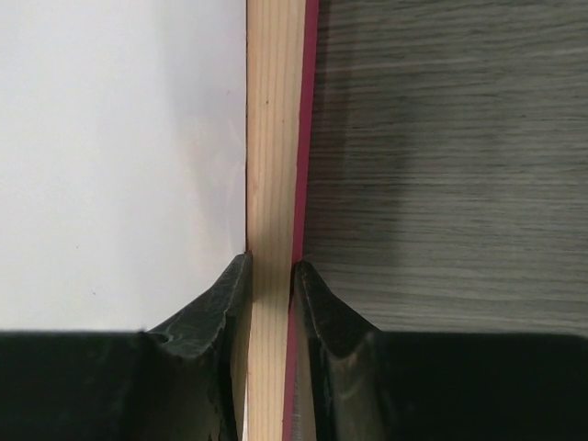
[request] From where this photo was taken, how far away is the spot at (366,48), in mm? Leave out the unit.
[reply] 124
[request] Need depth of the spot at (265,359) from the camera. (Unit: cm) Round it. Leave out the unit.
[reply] 15
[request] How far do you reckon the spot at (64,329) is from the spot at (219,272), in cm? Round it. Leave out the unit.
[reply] 10
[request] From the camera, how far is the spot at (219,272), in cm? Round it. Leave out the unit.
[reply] 17
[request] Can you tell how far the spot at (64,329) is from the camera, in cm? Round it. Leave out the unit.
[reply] 21
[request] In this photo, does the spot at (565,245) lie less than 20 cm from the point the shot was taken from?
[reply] yep
